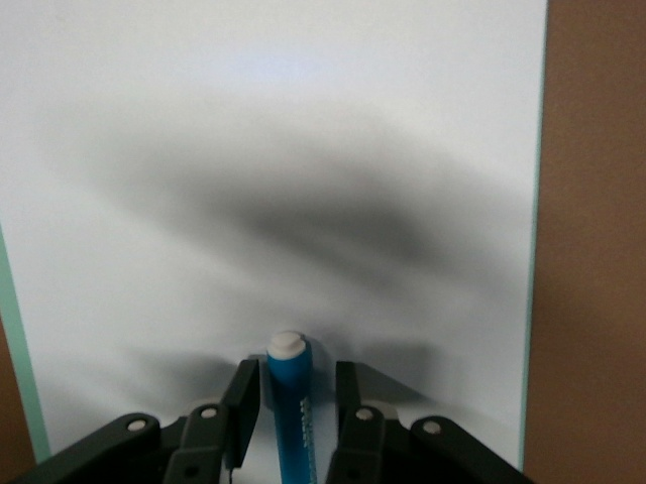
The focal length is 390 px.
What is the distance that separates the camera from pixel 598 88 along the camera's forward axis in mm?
135

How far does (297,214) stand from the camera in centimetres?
15.0

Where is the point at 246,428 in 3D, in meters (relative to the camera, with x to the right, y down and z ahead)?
(-0.028, 0.065, 0.137)

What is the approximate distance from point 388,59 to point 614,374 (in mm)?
152

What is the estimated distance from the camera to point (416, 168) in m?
0.143

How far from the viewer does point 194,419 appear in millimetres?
115

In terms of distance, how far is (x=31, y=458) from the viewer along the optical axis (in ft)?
0.610

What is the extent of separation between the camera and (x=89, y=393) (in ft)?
0.573

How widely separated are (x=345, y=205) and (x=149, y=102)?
83mm

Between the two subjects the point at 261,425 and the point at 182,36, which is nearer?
the point at 182,36

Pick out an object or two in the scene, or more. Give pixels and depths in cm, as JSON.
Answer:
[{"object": "blue marker", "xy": [294, 408], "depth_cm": 15.2}]

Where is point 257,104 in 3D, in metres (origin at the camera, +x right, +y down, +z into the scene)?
(-0.025, -0.051, 0.143)

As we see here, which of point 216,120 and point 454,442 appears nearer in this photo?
point 454,442

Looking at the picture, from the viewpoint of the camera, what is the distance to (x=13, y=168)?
15.5cm

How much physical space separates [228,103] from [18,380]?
0.519 ft

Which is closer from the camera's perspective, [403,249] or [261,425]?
[403,249]

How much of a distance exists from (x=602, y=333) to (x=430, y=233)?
0.263 ft

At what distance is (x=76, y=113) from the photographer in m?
0.148
